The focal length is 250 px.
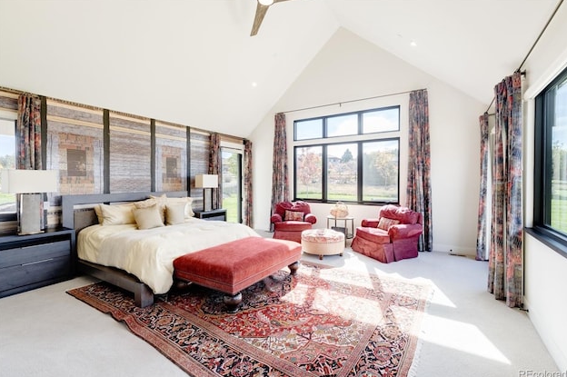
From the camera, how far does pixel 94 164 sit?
4287 millimetres

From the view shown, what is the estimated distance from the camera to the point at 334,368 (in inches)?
71.1

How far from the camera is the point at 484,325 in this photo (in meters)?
2.32

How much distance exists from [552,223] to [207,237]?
370 centimetres

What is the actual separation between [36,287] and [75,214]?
110 centimetres

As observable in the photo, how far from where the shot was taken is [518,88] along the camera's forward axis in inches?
104

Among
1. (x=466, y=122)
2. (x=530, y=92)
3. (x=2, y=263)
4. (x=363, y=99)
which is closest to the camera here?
(x=530, y=92)

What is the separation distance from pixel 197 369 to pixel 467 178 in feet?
17.2

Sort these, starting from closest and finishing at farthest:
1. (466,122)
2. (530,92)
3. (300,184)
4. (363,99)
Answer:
(530,92)
(466,122)
(363,99)
(300,184)

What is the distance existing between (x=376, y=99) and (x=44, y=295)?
6.33 metres

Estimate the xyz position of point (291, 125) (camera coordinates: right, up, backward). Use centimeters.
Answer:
(21, 166, -667)

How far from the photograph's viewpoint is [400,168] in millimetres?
5256

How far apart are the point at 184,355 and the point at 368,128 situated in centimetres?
529

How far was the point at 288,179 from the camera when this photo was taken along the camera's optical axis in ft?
22.1

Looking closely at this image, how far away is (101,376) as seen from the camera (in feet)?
5.75

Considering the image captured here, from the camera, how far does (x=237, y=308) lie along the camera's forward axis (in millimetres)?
2662

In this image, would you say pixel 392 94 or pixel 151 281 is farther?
pixel 392 94

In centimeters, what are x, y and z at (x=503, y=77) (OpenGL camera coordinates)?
(272, 137, -307)

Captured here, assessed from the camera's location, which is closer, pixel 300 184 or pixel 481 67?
pixel 481 67

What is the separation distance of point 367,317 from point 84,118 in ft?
16.5

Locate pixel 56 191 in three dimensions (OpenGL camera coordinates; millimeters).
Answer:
(-3290, -39, -3697)

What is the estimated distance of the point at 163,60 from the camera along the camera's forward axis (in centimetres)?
411

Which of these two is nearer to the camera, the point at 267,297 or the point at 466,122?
the point at 267,297
